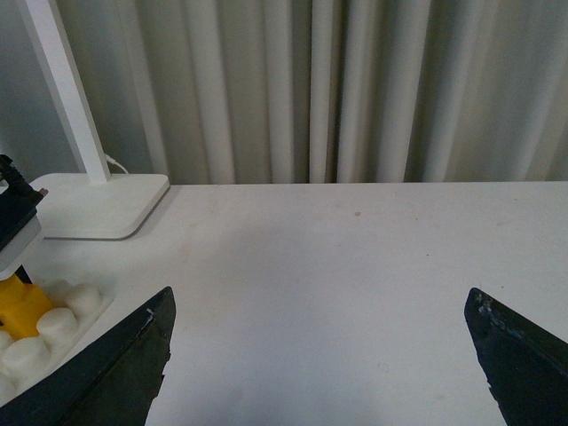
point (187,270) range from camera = 40.0 cm
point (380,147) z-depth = 59.2 cm
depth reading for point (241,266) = 40.3 cm
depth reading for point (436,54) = 51.9 cm
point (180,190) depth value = 57.7 cm
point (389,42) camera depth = 51.2 cm
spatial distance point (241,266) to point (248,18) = 36.0 cm
